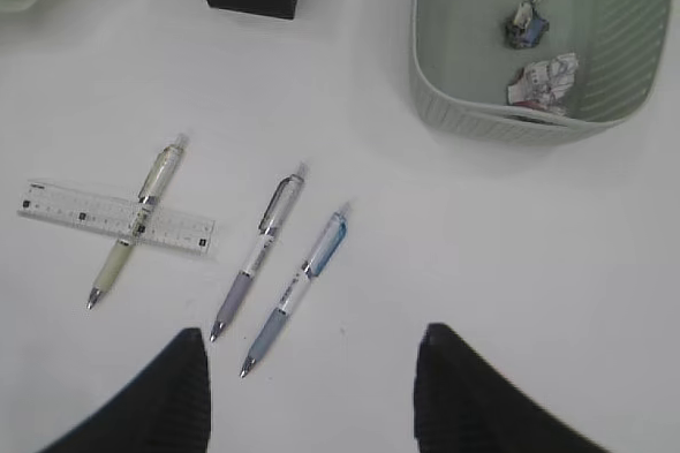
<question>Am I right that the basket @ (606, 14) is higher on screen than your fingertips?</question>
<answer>yes</answer>
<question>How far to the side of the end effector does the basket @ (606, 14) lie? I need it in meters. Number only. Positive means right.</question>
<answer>0.234</answer>
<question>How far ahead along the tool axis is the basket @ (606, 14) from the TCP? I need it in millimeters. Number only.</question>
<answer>355</answer>
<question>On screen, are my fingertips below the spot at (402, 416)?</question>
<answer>no</answer>
